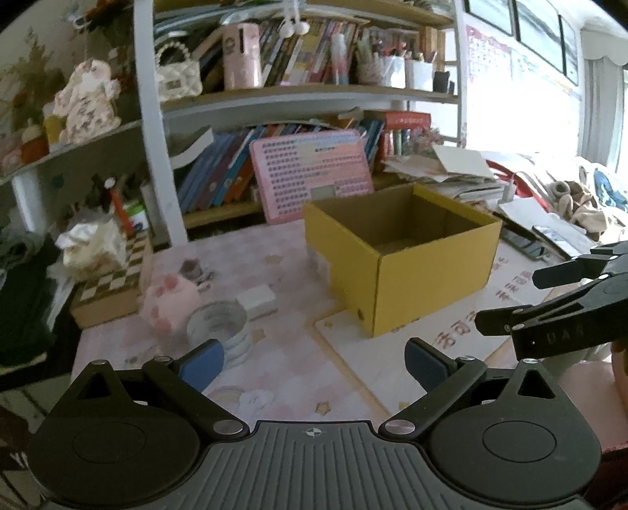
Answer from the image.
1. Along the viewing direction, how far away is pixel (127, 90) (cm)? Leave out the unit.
48.2
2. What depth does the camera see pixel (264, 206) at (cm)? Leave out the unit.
67.8
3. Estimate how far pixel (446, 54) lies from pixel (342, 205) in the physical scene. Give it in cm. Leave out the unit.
84.8
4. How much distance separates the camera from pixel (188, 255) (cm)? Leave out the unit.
58.8
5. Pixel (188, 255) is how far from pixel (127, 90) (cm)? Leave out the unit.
43.4
